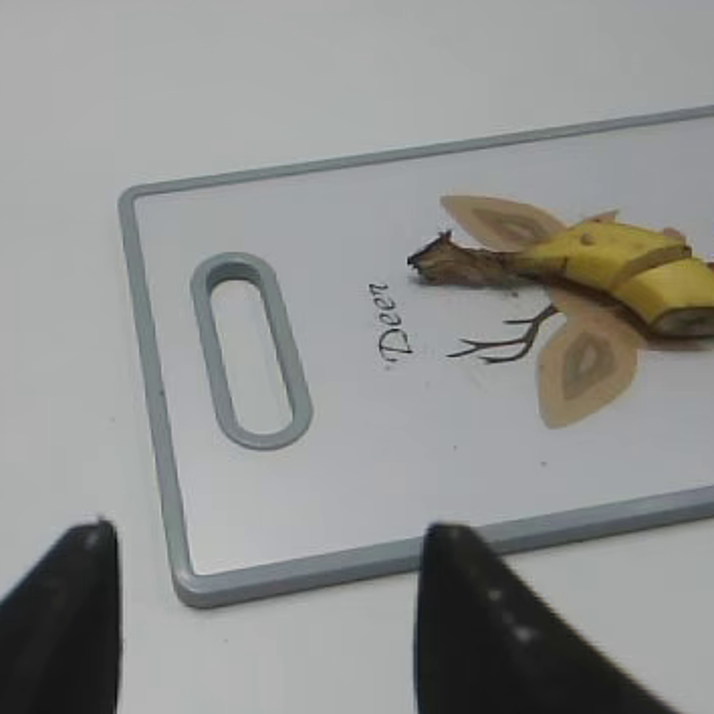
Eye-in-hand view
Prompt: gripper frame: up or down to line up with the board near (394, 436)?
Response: down

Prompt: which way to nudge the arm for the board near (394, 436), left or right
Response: right

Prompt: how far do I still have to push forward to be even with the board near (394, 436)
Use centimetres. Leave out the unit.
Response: 26.2

